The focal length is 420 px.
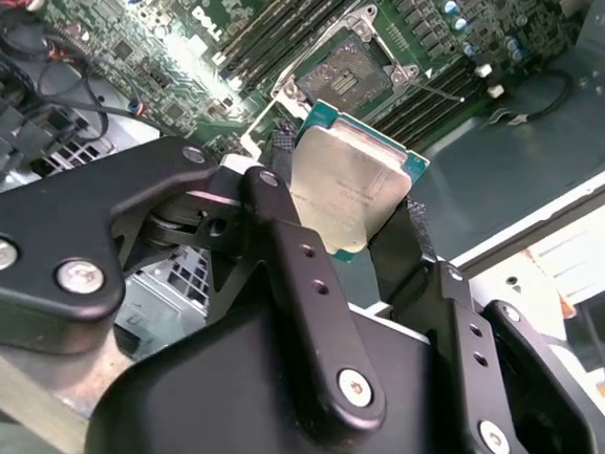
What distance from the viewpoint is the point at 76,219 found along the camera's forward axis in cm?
7.1

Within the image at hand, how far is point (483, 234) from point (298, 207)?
144 millimetres

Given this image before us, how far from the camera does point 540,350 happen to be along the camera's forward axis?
0.332 feet

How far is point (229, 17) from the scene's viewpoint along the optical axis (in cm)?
30.3

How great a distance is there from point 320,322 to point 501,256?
0.644ft

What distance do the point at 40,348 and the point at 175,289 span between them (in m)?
0.30

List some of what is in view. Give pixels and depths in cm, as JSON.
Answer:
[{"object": "cpu", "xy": [352, 184], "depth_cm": 14.5}]

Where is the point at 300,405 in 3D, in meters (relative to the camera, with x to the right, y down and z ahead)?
(0.000, 0.027, 0.063)

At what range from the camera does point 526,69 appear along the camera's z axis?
0.32m

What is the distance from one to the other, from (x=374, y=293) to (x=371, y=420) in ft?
0.71

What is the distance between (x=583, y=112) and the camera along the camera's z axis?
0.25m

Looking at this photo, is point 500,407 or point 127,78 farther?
point 127,78

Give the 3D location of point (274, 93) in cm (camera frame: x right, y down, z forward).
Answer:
(-2.3, -10.7, 33.2)

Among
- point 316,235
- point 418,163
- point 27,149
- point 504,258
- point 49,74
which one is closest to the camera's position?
point 316,235

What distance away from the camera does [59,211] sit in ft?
0.23

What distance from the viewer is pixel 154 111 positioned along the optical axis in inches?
13.60

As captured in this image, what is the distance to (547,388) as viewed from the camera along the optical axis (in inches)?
3.65

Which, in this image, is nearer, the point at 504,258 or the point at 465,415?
the point at 465,415
